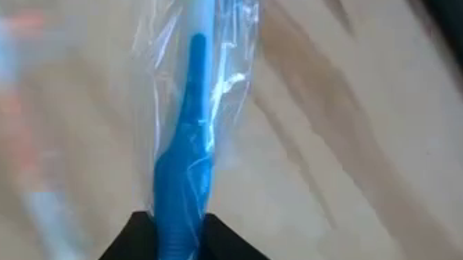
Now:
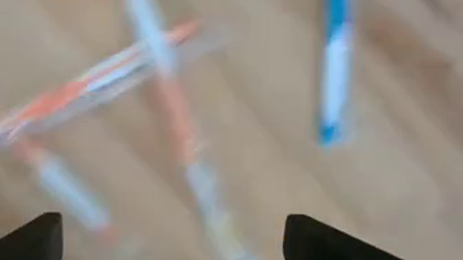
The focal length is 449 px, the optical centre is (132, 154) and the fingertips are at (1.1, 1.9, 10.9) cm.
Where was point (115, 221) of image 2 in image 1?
out of view
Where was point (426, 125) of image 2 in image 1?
[315, 148]
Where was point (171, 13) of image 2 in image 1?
out of view
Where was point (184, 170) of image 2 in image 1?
[25, 197]
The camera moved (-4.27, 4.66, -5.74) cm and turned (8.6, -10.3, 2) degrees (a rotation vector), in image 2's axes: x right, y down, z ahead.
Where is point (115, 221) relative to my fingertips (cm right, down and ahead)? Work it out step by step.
In image 1: out of view, so can't triangulate
Depth ≈ 27.1 cm
Right of the camera = (x − centre x) × depth ÷ focal length = (115 − 132) × 27.1 ÷ 449 = -1.0 cm
Down from the camera = (y − centre y) × depth ÷ focal length = (221 − 154) × 27.1 ÷ 449 = 4.0 cm
Offset = (right, down, depth) − fingertips = (-1.0, 4.0, 27.1) − (1.1, 1.9, 10.9) = (-2.1, 2.1, 16.2) cm
Between the fingers? no
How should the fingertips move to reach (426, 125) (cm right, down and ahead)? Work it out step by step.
In image 1: (315, 148)
Lens distortion: small
Corrected for the turn = (315, 148) rotated by (-8.6, 10.3, -2) degrees = (421, 210)
Parallax in y = 210 − 125 = 85 px
Pixels from centre = 210 − 154 = 56 px
Depth = (focal length × move down − pixels from centre × move ahead) ÷ parallax = (449 × 4.66 − 56 × (-5.74)) ÷ 85 = (2092.34 − (-321.44)) ÷ 85 = 2413.78 ÷ 85 = 28.4 cm
Right of the camera ≈ 18.8 cm
Down from the camera ≈ -1.9 cm
Offset = (right, down, depth) − fingertips = (18.8, -1.9, 28.4) − (1.1, 1.9, 10.9) = (17.7, -3.8, 17.5) cm
Between the fingers? no
